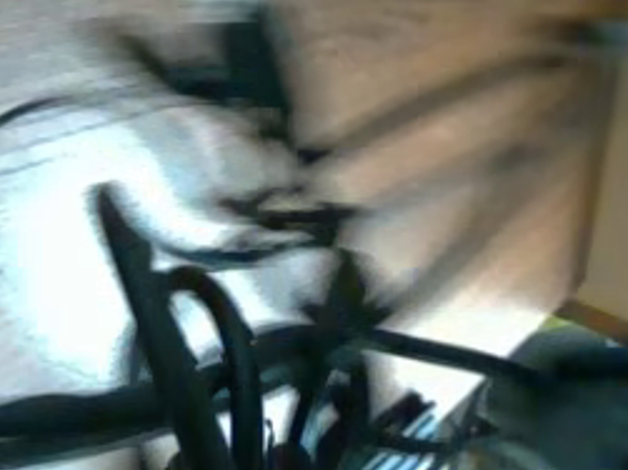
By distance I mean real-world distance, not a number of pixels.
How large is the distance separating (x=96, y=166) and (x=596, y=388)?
0.870 feet

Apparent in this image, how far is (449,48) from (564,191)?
309mm

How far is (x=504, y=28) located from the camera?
61.9 cm

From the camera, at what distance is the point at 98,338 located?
392mm

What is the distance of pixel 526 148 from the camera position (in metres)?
0.72

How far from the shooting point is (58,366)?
0.38 meters

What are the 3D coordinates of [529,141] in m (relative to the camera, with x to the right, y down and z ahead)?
(0.186, -0.082, 0.720)

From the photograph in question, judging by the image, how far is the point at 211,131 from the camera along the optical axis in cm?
40.8

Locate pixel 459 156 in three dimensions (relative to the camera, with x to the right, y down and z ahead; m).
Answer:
(0.109, -0.060, 0.624)

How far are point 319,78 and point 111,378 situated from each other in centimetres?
20.1

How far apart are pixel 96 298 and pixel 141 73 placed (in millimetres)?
109

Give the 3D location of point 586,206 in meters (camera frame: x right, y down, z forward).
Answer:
(0.289, -0.032, 0.886)

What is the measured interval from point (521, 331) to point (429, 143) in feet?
1.10

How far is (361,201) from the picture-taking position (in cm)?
53.9

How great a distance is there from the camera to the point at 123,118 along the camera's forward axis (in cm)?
36.2

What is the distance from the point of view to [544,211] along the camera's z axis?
79.5 centimetres

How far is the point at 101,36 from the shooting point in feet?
1.11
